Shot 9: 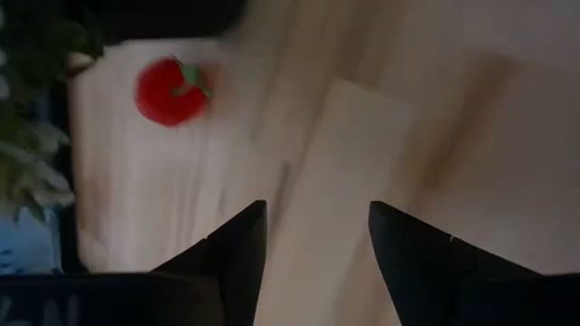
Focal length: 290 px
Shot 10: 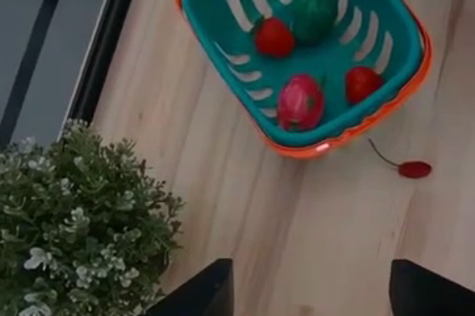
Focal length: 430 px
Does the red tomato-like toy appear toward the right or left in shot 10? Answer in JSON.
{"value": "right"}

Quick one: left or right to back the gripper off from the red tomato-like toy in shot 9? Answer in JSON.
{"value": "right"}

